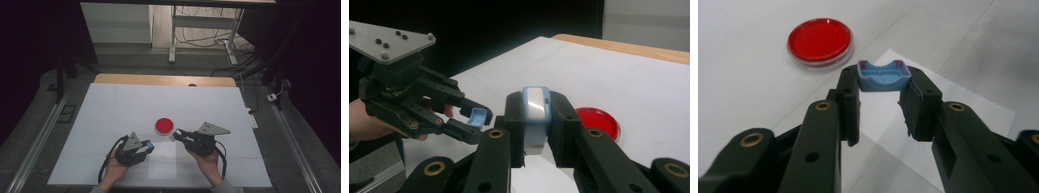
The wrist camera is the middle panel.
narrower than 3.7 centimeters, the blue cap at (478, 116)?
yes
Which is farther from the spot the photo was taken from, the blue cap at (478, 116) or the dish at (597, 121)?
the dish
